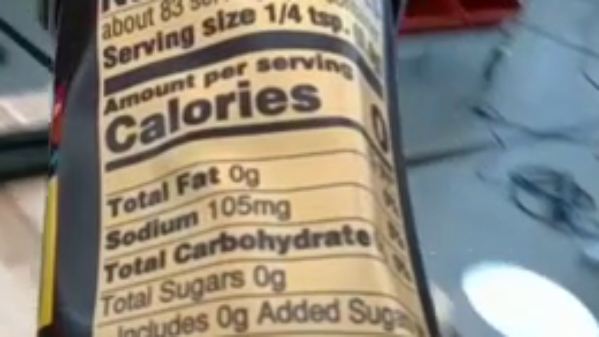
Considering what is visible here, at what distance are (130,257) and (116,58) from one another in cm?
2.6

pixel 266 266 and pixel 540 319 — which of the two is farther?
pixel 540 319

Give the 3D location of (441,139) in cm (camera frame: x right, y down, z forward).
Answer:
(54.5, -10.4, 311.7)

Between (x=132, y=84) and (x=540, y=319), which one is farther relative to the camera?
(x=540, y=319)

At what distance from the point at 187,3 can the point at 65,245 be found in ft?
0.10

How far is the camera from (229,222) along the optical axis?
0.245ft

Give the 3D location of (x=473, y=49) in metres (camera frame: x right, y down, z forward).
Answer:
(0.897, -0.614, 4.262)

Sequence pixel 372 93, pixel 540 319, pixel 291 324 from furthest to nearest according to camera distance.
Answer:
pixel 540 319 → pixel 372 93 → pixel 291 324

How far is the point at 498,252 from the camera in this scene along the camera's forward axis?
244.9 cm

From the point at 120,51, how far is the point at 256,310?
0.04 m

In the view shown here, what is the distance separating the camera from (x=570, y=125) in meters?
3.54

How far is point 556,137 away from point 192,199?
3.51 metres

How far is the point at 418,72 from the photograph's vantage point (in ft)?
12.39

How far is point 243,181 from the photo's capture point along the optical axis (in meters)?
0.08

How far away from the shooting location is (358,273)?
0.245 feet

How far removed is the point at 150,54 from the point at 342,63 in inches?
0.87

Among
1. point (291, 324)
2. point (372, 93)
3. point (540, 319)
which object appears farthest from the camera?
point (540, 319)

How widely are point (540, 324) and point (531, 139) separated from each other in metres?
3.23

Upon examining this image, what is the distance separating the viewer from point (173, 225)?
0.247 feet

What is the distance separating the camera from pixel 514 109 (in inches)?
139.75

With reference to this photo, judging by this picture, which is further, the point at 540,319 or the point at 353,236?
the point at 540,319

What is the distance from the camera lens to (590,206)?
113.96 inches

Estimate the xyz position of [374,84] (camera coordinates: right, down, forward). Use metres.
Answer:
(0.008, -0.010, 0.092)
